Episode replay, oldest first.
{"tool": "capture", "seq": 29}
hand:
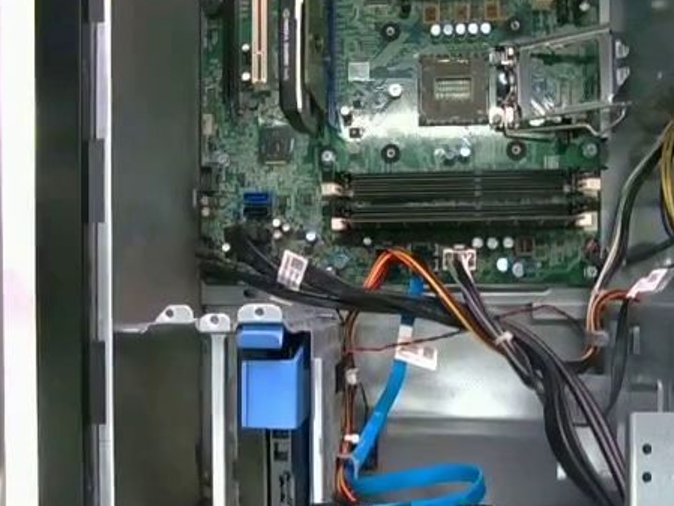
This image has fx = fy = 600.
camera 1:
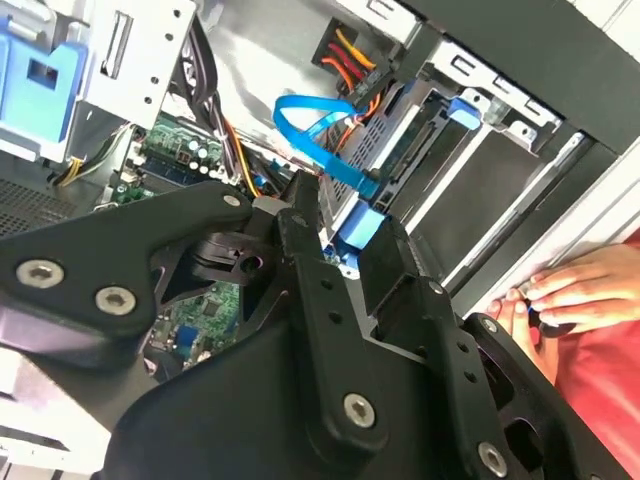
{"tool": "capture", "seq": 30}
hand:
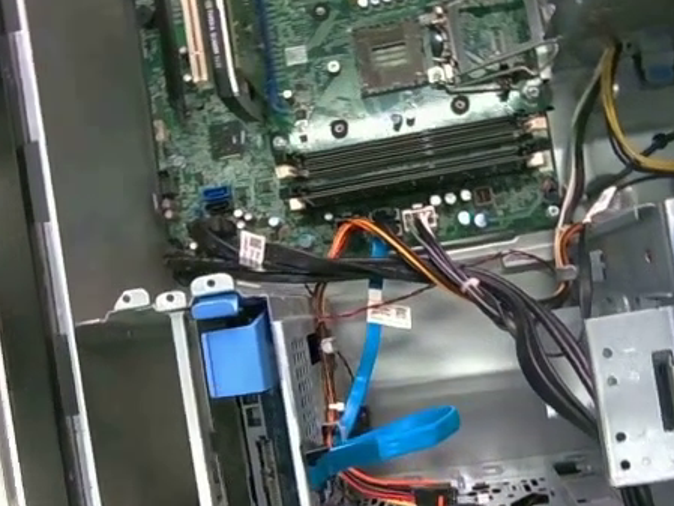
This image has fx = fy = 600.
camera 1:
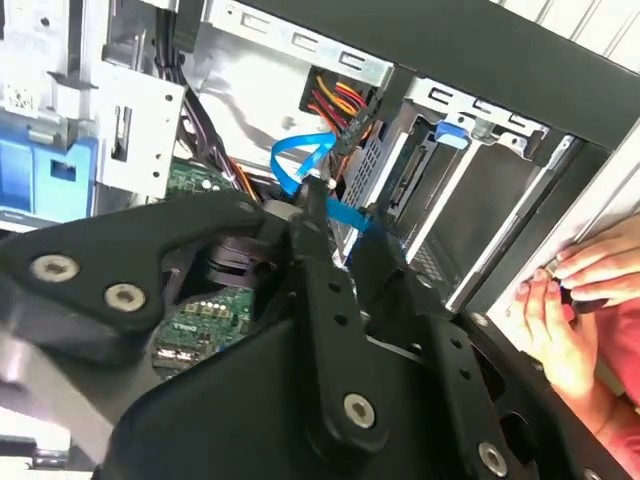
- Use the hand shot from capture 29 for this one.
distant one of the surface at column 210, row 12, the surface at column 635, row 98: the surface at column 210, row 12
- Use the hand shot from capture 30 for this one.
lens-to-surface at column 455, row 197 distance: 361 mm
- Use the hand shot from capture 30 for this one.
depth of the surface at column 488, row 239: 363 mm
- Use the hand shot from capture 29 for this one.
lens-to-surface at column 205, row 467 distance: 376 mm
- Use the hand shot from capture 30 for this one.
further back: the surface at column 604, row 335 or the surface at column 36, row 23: the surface at column 36, row 23
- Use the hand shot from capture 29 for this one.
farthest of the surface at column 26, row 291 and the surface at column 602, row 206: the surface at column 26, row 291
